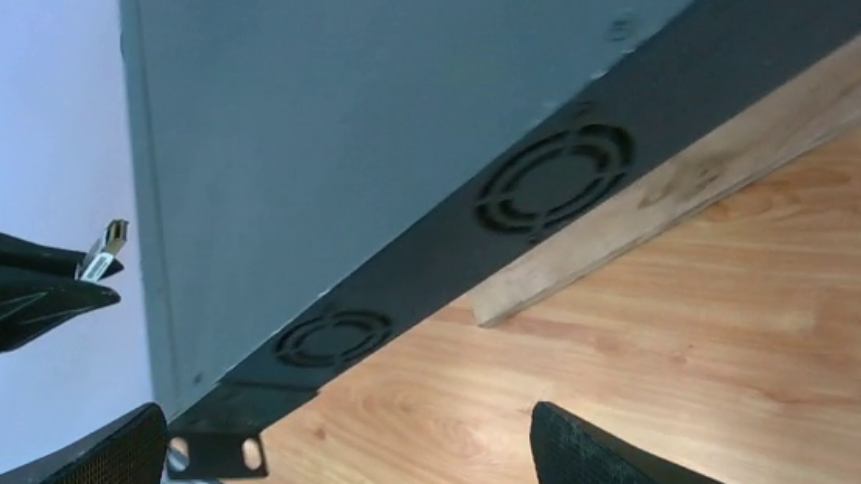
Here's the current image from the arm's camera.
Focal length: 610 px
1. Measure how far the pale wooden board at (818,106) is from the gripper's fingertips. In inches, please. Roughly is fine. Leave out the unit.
14
